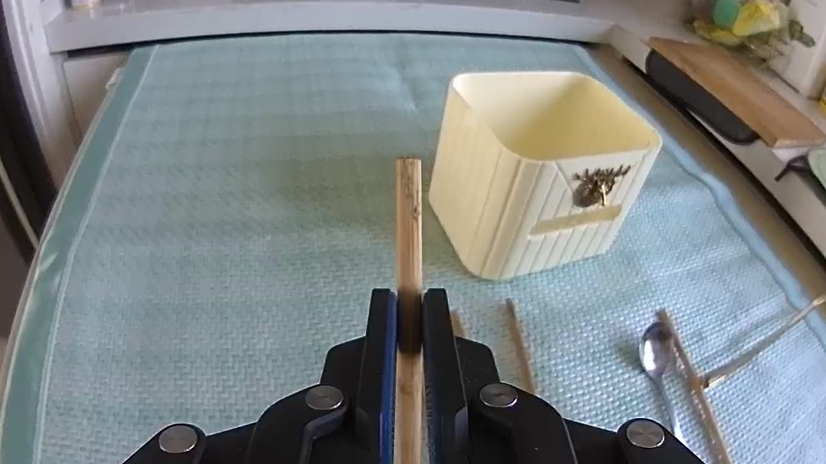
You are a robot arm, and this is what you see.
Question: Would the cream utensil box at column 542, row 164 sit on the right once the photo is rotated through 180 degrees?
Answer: no

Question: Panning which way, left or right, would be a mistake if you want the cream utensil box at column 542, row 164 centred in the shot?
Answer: left

